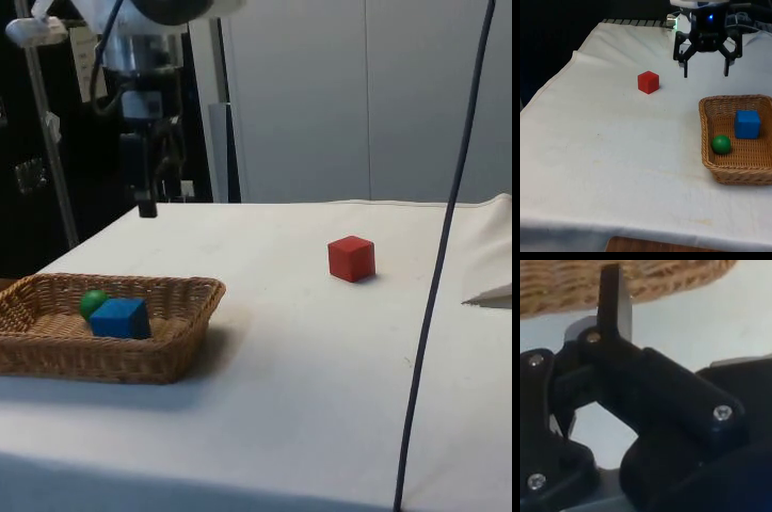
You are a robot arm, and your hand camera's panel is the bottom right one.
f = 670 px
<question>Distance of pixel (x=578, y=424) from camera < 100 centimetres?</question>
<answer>yes</answer>
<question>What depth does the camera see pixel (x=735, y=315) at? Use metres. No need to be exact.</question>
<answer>0.46 metres</answer>
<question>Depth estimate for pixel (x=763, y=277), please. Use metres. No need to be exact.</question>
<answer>0.44 metres</answer>
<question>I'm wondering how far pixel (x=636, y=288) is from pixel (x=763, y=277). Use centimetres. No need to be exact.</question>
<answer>11 centimetres</answer>
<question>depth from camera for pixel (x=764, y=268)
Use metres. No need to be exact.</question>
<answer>0.43 metres</answer>
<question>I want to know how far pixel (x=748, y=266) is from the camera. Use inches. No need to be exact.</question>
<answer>17 inches</answer>
